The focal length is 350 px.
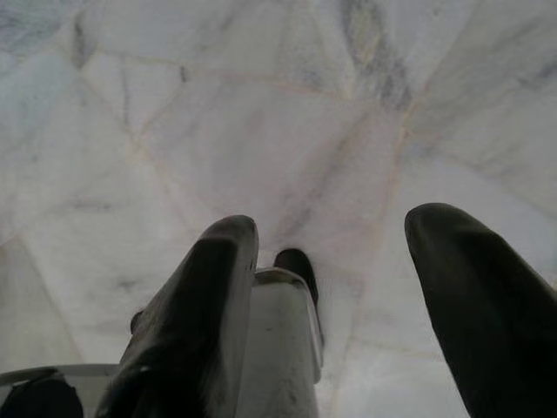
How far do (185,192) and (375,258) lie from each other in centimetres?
36.6

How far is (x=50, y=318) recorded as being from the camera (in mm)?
695

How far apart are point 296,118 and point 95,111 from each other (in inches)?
15.50

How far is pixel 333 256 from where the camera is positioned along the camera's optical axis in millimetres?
629

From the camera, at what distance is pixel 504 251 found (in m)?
0.070

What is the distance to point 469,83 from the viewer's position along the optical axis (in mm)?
610

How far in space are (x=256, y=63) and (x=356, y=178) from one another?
0.920 feet

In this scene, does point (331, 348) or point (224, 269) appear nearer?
point (224, 269)

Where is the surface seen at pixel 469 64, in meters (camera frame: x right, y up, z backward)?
(0.330, 0.241, -0.611)

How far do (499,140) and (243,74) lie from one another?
1.525ft

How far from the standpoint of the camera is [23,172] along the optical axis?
708 millimetres

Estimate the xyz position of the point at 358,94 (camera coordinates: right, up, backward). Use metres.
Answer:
(0.141, 0.196, -0.630)

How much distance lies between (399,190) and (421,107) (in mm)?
150

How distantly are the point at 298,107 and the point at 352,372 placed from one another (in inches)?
19.04

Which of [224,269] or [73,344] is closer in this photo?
[224,269]

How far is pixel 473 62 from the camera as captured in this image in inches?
24.03

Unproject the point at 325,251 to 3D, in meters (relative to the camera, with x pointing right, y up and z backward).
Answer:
(0.084, -0.083, -0.631)

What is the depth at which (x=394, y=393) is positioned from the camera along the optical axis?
621mm

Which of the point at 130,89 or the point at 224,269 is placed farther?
the point at 130,89

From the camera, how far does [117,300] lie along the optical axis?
2.233 feet

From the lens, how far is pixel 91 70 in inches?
27.28
